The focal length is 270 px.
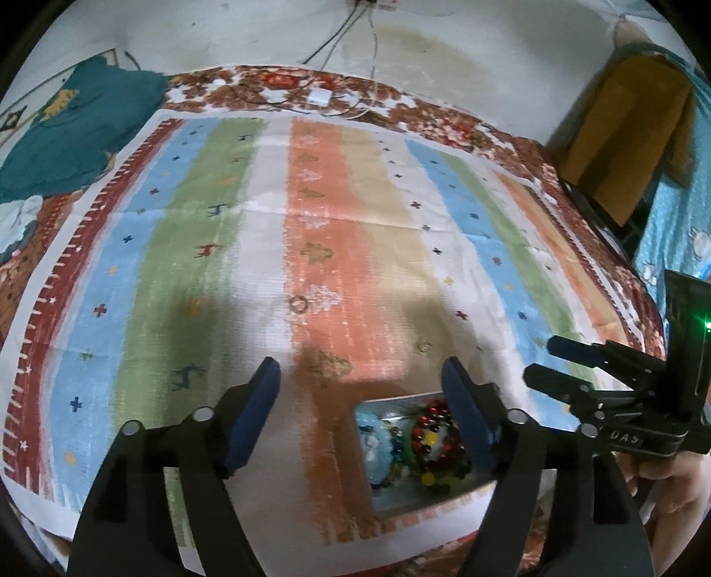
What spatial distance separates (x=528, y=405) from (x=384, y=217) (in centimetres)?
35.7

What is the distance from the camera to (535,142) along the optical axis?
0.967 metres

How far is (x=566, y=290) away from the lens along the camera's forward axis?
0.496 meters

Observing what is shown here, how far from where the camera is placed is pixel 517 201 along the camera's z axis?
710mm

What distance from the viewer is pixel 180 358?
21.3 centimetres

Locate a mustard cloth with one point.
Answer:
[622,132]

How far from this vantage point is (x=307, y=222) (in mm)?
375

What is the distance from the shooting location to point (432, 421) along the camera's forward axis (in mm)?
235

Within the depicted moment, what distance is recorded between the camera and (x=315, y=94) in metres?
0.706

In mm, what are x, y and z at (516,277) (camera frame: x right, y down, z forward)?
(294, -31, 454)

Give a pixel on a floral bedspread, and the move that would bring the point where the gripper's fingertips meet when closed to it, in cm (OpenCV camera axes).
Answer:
(449,129), offset (32.7, -63.6, 70.2)

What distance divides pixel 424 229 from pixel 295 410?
350 mm

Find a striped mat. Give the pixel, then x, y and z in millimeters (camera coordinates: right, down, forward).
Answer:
(337,213), at (-35, -123, 406)

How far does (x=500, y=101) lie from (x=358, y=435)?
4.424 ft

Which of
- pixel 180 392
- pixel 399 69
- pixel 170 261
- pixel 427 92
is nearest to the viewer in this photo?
pixel 180 392

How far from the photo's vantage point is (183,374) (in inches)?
8.08

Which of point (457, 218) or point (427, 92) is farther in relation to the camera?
point (427, 92)

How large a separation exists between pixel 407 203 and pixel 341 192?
4.97 inches

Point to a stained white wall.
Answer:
(444, 48)

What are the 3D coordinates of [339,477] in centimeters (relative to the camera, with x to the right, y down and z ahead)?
(-1.8, 16.1, 19.9)

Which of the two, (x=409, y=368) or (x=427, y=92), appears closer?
(x=409, y=368)

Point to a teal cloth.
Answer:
(75, 129)
